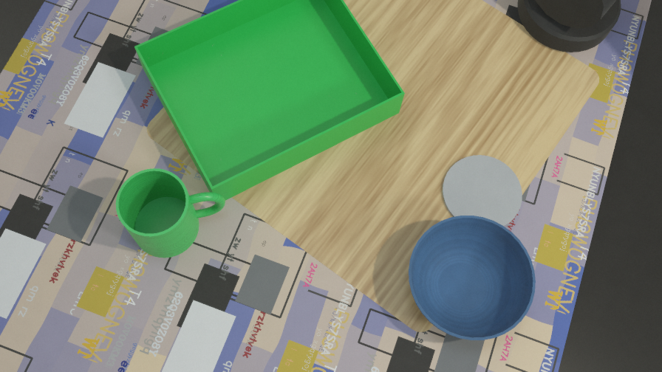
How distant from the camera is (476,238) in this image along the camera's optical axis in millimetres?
862

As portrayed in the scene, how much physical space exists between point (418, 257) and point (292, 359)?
0.604 ft

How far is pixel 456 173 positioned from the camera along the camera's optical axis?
91.1 cm

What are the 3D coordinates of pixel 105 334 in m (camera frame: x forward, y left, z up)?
(0.829, 0.256, -0.169)

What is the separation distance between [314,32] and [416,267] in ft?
1.142

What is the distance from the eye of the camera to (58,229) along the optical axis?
0.869 meters

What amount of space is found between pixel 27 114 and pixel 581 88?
2.344ft

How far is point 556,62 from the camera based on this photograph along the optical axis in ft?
3.206

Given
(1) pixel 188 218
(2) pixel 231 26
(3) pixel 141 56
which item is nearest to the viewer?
(1) pixel 188 218

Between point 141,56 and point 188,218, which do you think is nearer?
point 188,218

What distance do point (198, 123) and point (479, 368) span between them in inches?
17.75

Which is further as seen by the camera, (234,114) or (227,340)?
(234,114)

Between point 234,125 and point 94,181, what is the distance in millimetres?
184

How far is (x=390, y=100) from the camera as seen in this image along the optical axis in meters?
0.887

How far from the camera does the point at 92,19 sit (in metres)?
0.971

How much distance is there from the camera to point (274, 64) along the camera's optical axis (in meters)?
0.955

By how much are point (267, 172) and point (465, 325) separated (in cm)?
29.4

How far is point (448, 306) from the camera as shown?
0.852 metres

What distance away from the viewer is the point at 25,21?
67.55 inches

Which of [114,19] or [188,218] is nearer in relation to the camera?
[188,218]

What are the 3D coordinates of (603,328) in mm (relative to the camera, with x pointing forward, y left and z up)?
(1519, -565, -297)

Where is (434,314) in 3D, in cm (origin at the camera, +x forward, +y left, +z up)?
(83.4, -11.8, -14.6)

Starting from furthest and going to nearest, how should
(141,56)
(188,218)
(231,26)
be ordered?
(231,26) > (141,56) > (188,218)
